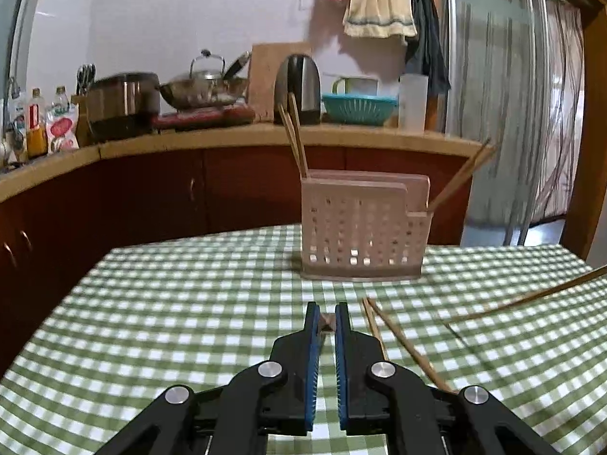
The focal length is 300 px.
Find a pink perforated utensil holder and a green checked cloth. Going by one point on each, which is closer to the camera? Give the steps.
Pink perforated utensil holder: pixel (364, 222), depth ≈ 39.1 cm
Green checked cloth: pixel (192, 311), depth ≈ 34.4 cm
Depths: 34.4 < 39.1
Closer: green checked cloth
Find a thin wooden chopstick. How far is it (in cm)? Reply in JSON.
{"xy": [479, 158], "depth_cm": 32.4}
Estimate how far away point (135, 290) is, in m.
0.369
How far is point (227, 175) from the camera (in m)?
0.727
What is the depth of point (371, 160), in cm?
73.1
